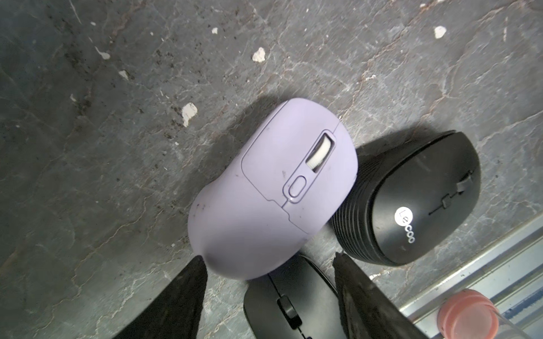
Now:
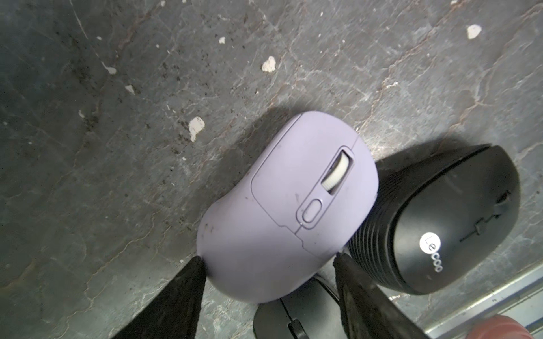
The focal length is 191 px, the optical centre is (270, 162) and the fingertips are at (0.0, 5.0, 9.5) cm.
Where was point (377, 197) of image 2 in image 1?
[357, 177]
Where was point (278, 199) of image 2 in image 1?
[266, 176]
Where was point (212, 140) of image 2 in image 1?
[204, 126]
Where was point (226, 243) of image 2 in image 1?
[218, 221]
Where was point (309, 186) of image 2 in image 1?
[295, 164]
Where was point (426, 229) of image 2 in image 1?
[400, 204]
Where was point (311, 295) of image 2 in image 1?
[298, 270]
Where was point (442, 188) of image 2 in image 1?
[413, 168]
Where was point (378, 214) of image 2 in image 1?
[358, 193]
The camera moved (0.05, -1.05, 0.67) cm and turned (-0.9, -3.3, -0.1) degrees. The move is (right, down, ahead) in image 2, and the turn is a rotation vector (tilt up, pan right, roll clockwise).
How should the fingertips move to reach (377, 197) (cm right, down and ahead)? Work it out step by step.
In image 1: (357, 177)
Lens distortion: small
Without the rotation = (357, 177) rotated by (0.9, 3.3, 0.1) degrees = (371, 175)
Disparity in y = 175 - 197 = -22 px
Pixels from centre = 175 - 162 = 13 px
Depth = (focal length * move down - pixels from centre * move ahead) / disparity = (191 * (-1.05) - 13 * 0.67) / (-22) = (-200.55 - 8.71) / (-22) = -209.26 / (-22) = 9.5 cm
Right of the camera: about 5.3 cm
Down from the camera: about 1.6 cm
From the fingertips = (right, down, depth) - fingertips = (5.3, 1.6, 9.5) - (0.0, 5.0, 9.5) = (5.3, -3.4, 0.0) cm
Is that point where the fingertips would close? no
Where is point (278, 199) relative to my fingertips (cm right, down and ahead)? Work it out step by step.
In image 1: (266, 176)
Lens distortion: small
Without the rotation = (266, 176) rotated by (0.9, 3.3, 0.1) degrees = (277, 173)
Disparity in y = 173 - 199 = -26 px
Pixels from centre = 173 - 162 = 11 px
Depth = (focal length * move down - pixels from centre * move ahead) / disparity = (191 * (-1.05) - 11 * 0.67) / (-26) = (-200.55 - 7.37) / (-26) = -207.92 / (-26) = 8.0 cm
Right of the camera = (x - centre x) * depth / focal length = (278 - 270) * 8.0 / 191 = 0.3 cm
Down from the camera = (y - centre y) * depth / focal length = (199 - 162) * 8.0 / 191 = 1.5 cm
From the fingertips = (right, down, depth) - fingertips = (0.3, 1.5, 8.0) - (0.0, 5.0, 9.5) = (0.3, -3.5, -1.5) cm
Is that point where the fingertips would close? no
